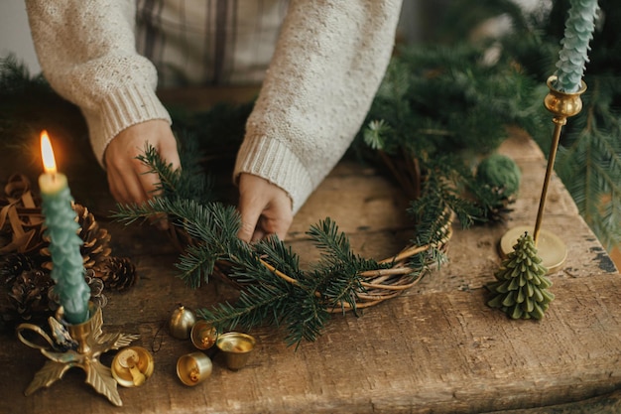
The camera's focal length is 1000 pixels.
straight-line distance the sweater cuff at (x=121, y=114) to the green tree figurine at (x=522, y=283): 442 mm
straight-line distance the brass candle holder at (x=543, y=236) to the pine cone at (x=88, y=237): 490 mm
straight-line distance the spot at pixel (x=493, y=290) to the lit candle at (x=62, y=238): 448 mm
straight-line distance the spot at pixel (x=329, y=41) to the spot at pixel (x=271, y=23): 281 mm
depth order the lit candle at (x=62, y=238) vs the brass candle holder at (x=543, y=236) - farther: The brass candle holder
